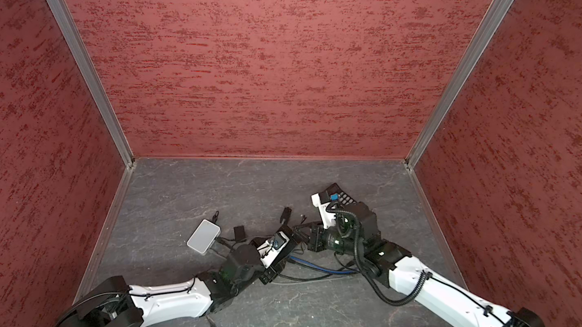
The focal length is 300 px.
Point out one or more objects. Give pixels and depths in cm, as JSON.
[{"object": "blue ethernet cable", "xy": [301, 261], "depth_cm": 94.7}, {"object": "black ethernet cable", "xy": [220, 239], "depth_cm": 98.0}, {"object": "black power adapter with cord", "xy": [239, 231], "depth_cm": 100.7}]
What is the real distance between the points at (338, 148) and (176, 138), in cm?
66.6
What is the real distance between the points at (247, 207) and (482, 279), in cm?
76.9
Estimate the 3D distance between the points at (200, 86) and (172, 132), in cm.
24.3
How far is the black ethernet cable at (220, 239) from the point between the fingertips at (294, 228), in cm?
29.2
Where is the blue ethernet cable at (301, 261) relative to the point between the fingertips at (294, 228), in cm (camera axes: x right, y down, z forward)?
4.3, 12.7, 14.9
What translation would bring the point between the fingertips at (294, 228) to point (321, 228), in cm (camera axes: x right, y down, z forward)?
5.3, -1.4, -9.2
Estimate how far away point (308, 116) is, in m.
1.102
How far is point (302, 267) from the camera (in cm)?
93.7
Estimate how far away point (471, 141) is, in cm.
94.2
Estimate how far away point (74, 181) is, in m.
0.909
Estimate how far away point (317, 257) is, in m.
0.965
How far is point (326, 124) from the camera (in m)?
1.134
